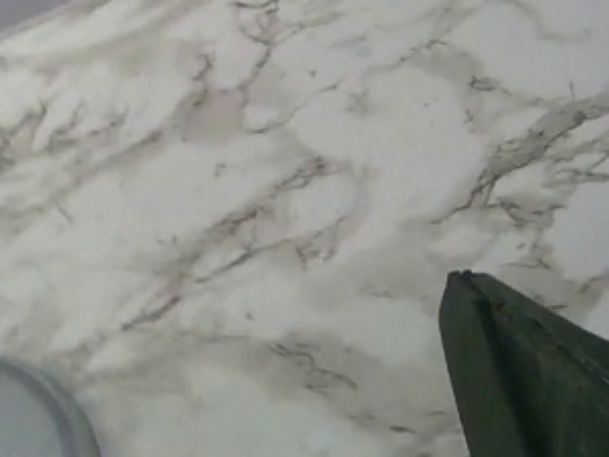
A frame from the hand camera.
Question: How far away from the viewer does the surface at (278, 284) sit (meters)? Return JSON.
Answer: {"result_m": 0.367}

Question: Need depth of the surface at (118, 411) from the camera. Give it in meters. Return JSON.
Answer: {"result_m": 0.353}

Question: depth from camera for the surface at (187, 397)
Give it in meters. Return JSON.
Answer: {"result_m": 0.350}

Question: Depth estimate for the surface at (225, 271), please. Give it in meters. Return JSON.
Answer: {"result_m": 0.376}

